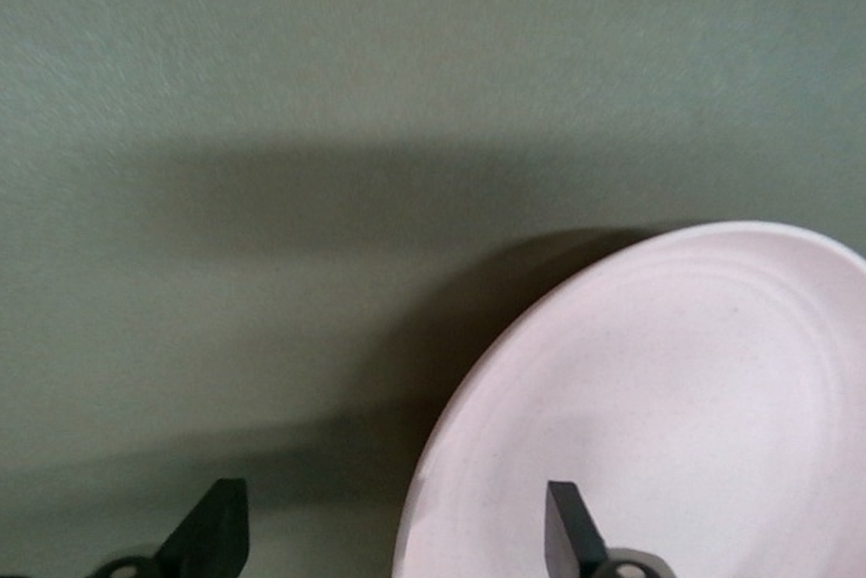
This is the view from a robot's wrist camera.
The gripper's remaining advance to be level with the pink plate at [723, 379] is 4.0 cm.
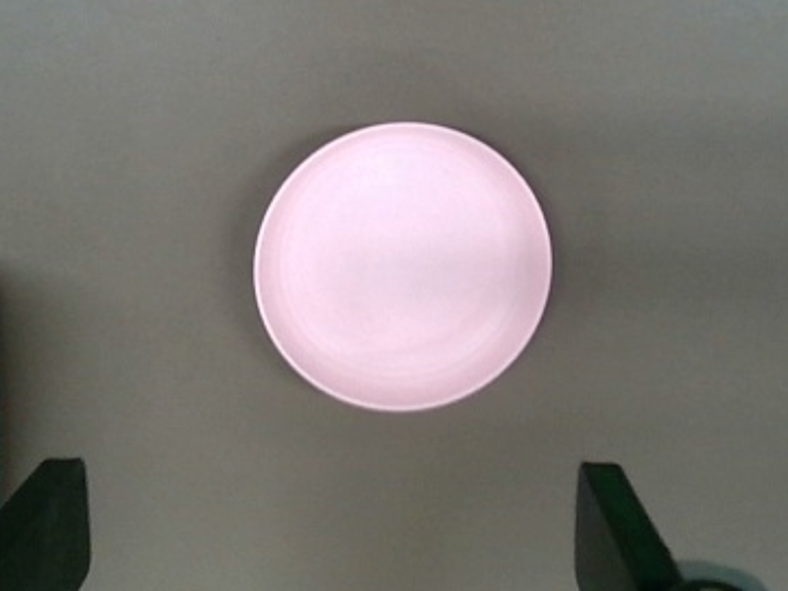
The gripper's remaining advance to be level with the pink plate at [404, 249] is 41.3 cm.
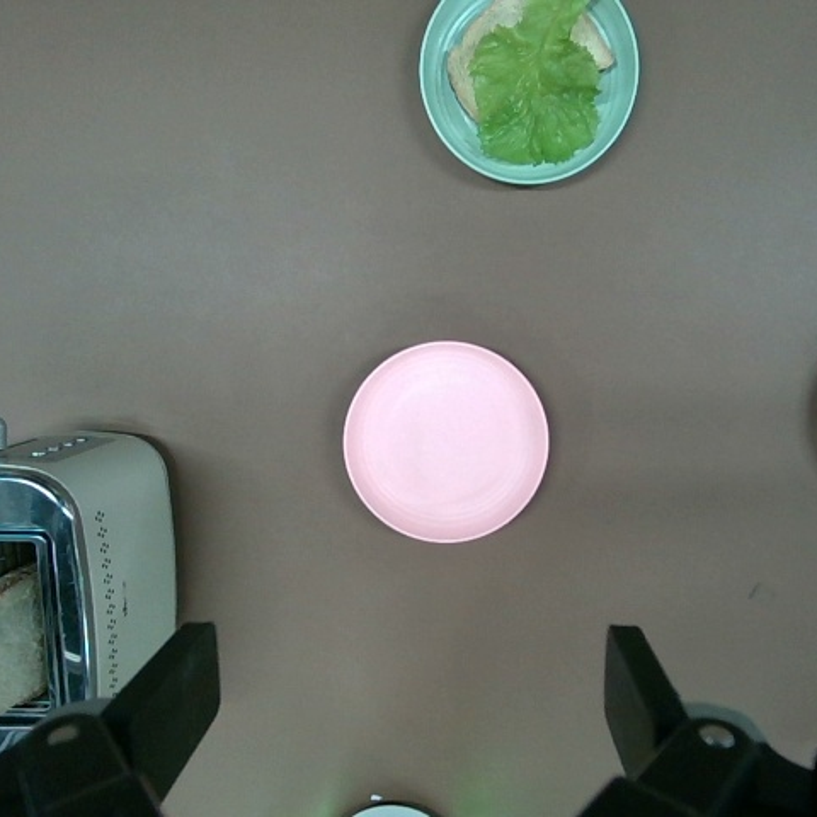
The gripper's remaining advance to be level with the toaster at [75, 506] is 33.4 cm.
